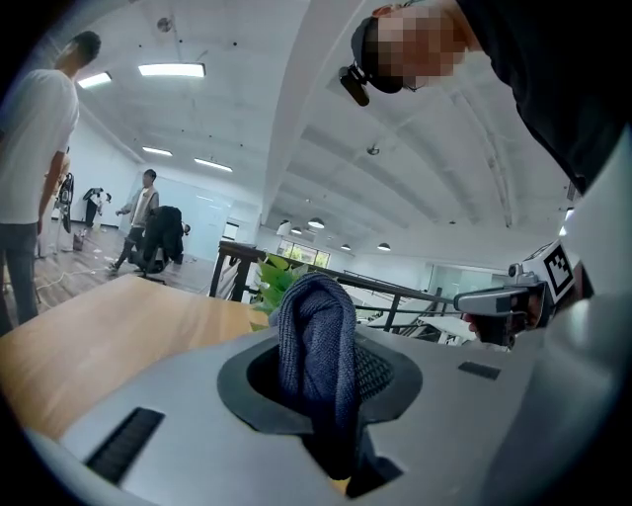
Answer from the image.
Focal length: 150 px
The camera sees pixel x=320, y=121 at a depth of 2.31 meters.
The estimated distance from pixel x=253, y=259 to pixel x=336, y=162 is 3.54 meters.
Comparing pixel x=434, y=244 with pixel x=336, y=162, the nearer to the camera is pixel x=336, y=162.
